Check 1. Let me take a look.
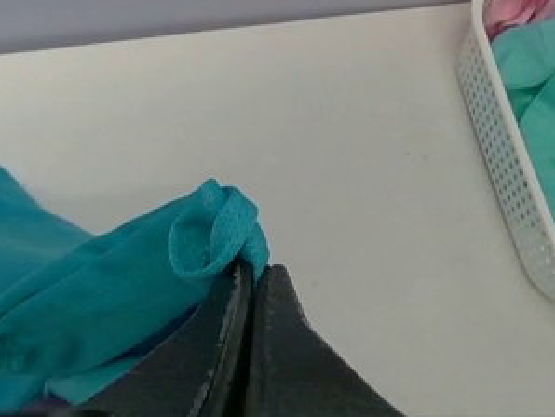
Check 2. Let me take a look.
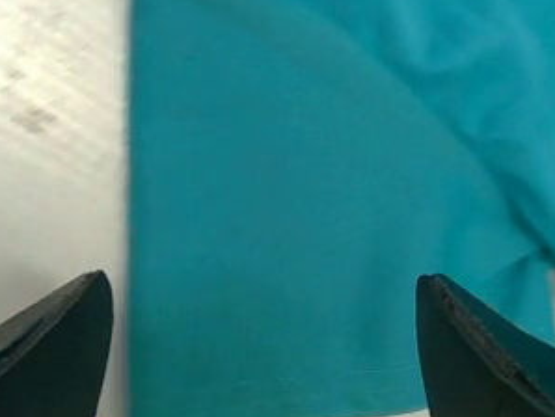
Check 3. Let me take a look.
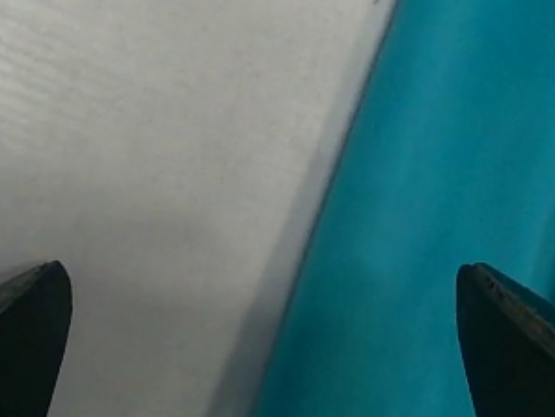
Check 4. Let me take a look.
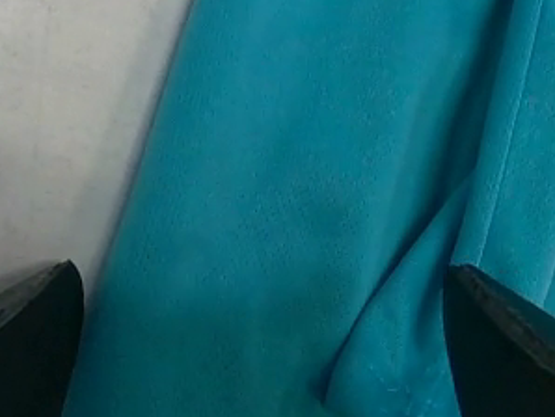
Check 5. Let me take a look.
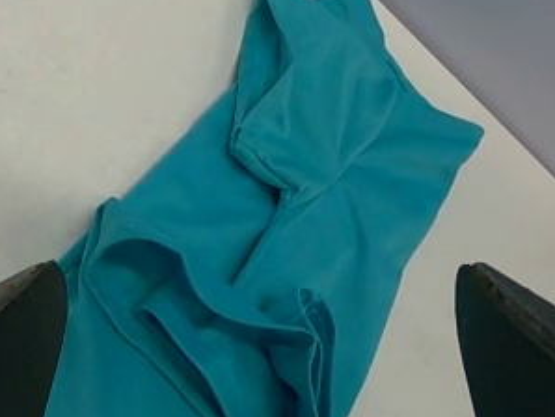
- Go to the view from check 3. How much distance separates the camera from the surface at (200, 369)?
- 16.9 cm
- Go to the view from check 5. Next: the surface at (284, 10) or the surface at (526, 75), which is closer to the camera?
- The surface at (284, 10)
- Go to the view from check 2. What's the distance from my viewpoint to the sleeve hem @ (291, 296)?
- 22.2 cm
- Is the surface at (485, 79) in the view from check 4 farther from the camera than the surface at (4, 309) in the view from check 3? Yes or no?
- Yes
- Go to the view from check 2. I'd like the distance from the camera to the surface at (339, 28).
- 21.9 cm
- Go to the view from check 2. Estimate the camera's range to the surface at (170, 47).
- 19.9 cm
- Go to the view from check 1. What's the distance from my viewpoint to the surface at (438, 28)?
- 78.1 cm
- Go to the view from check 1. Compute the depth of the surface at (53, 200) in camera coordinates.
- 59.8 cm
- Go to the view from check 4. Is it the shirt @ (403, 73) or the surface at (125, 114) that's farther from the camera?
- The shirt @ (403, 73)
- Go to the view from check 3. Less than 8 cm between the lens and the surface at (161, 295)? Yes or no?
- No
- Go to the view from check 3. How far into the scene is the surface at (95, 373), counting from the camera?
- 15.6 cm
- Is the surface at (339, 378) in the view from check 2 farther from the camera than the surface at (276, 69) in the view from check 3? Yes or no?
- Yes
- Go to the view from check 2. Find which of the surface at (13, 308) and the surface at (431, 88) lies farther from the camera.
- The surface at (431, 88)
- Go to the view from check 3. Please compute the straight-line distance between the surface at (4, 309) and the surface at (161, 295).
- 4.8 cm
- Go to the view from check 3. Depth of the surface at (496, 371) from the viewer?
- 12.2 cm
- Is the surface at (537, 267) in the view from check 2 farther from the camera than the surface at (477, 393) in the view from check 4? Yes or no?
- Yes
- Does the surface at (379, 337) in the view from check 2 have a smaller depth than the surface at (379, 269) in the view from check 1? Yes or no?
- Yes
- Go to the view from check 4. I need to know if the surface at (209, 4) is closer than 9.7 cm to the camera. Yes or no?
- No
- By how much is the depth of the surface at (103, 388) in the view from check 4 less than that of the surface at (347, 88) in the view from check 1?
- 56.6 cm
